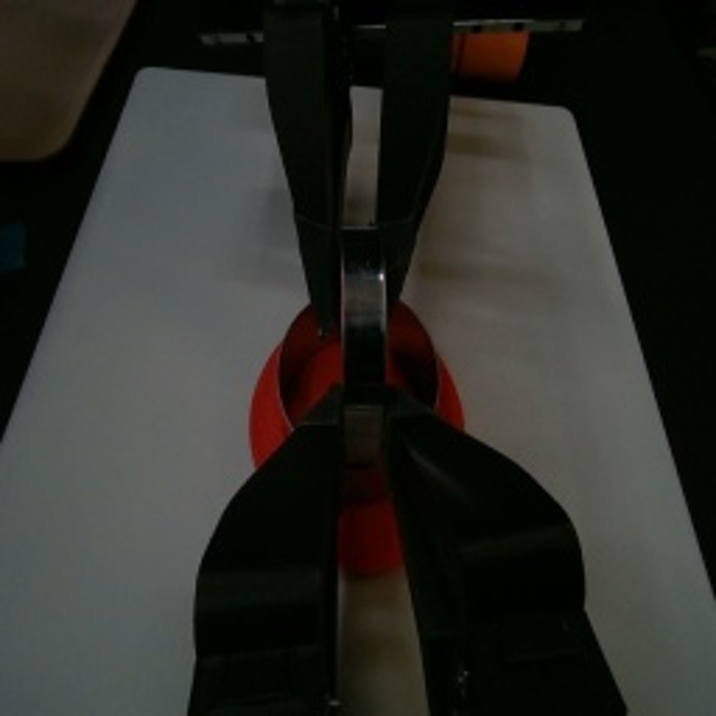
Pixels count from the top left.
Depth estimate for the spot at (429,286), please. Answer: 16.5 centimetres.
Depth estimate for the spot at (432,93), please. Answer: 11.9 centimetres.
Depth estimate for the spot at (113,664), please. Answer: 11.6 centimetres.
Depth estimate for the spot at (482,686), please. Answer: 6.6 centimetres.
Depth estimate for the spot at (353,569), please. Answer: 12.2 centimetres.
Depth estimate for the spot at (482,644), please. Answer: 6.9 centimetres.
